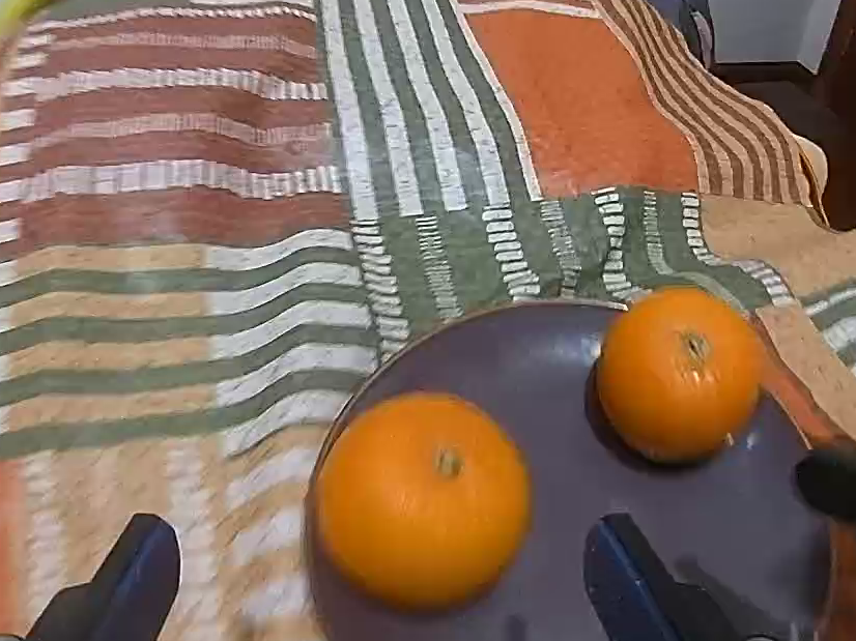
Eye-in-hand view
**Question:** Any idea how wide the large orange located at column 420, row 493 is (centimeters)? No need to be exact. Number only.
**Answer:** 6

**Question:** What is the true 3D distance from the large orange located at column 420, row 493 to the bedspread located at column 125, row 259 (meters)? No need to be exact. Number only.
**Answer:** 0.19

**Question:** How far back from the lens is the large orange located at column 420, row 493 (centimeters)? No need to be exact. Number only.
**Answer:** 18

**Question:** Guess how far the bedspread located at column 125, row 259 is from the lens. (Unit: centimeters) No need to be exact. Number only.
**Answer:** 28

